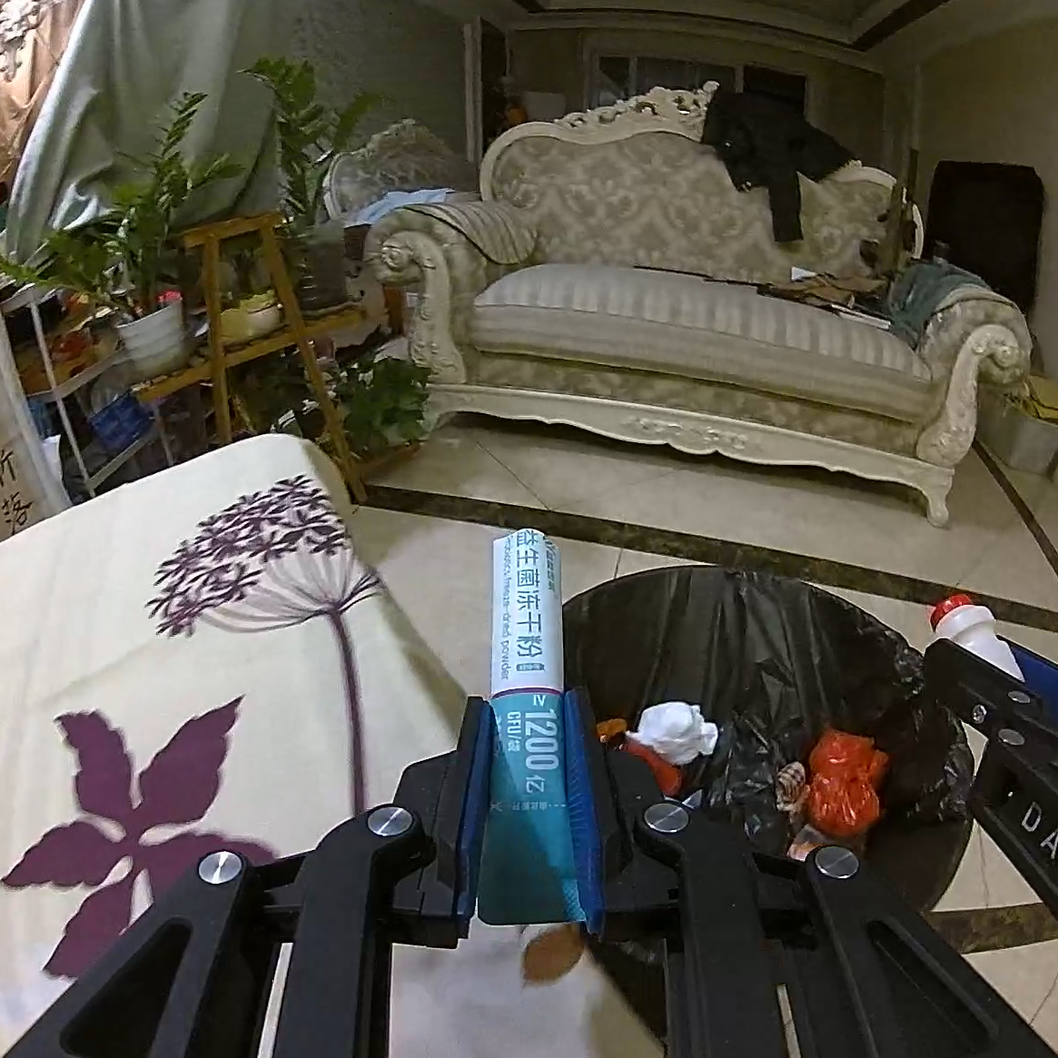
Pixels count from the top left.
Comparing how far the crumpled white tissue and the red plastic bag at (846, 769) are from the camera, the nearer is the red plastic bag.
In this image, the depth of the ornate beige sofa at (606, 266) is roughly 153.2 centimetres.
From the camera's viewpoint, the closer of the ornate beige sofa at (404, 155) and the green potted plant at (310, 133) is the green potted plant.
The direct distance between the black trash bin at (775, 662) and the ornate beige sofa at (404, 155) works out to 363.5 centimetres.
